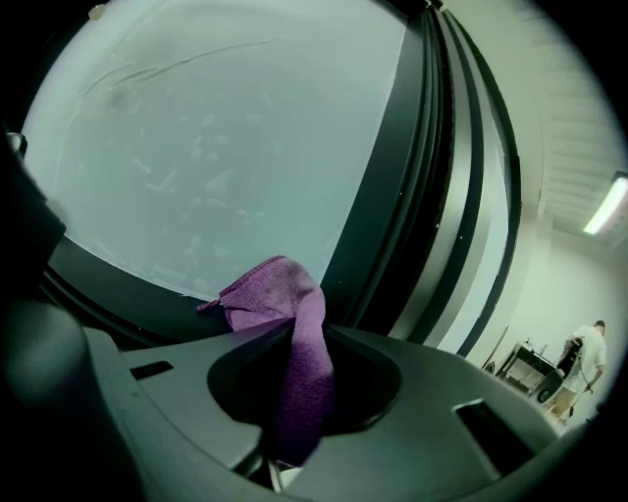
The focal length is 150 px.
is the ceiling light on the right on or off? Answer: it's on
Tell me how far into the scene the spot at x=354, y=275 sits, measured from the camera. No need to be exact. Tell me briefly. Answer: 11 centimetres.
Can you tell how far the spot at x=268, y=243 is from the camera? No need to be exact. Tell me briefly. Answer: Around 12 centimetres.
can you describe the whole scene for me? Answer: a gripper is holding a purple cloth up against a big pale panel with a dark frame, and the panel has smudges and streaks on it. off to the right there's a white-walled room where a person in a light top stands near a dark cart. the view is round and warped, like a fisheye lens.
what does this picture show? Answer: a wrist or gripper camera view of a purple cloth held in front of a smudgy, dark-framed pale panel, with a person in the background on the right.
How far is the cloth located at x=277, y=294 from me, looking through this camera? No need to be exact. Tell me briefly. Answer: Somewhere near 12 centimetres.
